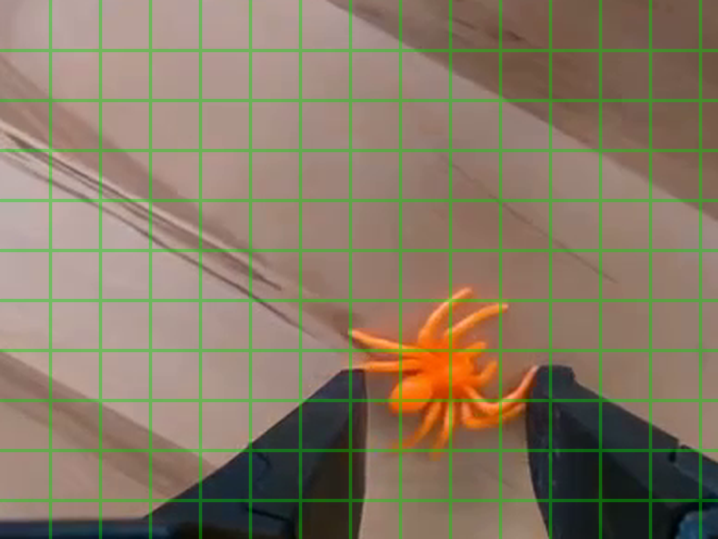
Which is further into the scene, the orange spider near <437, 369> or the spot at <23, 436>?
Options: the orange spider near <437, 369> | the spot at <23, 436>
the spot at <23, 436>
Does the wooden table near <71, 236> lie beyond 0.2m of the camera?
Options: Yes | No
No
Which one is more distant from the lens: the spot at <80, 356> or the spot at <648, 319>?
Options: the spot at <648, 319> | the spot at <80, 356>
the spot at <80, 356>
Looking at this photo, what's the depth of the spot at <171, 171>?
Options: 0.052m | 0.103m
0.103m
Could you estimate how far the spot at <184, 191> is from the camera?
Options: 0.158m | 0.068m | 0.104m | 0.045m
0.104m
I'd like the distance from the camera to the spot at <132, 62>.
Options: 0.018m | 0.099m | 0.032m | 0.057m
0.099m
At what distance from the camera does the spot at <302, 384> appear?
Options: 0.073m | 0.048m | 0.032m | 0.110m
0.110m
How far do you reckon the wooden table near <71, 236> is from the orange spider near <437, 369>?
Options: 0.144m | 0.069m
0.069m
